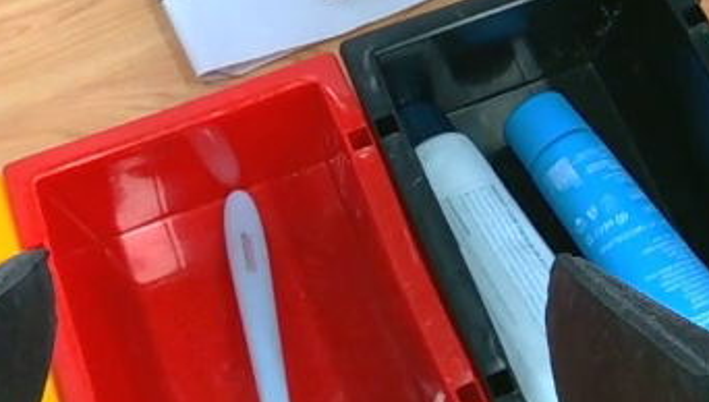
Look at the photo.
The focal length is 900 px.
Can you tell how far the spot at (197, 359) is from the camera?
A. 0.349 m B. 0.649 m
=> A.
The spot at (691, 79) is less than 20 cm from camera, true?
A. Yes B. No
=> B.
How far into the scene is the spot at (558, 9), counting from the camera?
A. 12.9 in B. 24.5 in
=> A.
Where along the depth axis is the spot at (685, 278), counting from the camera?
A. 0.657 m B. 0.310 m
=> B.
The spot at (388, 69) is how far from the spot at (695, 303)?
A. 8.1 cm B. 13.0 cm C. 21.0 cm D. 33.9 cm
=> B.
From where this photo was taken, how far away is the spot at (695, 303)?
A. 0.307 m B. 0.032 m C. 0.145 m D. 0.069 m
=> A.
